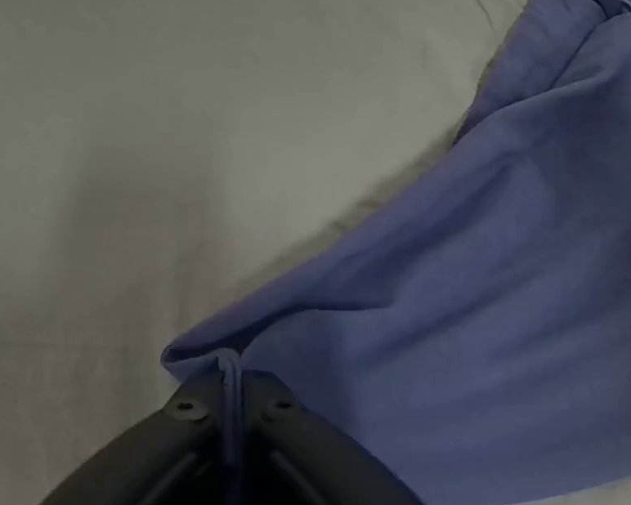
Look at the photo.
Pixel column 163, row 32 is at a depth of 0.177 metres.
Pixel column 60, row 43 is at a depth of 0.160 metres.
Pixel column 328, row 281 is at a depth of 0.151 metres.
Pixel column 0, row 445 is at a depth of 0.105 metres.
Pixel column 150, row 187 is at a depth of 0.148 metres.
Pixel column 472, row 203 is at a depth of 0.183 metres.
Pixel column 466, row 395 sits 0.164 metres from the camera.
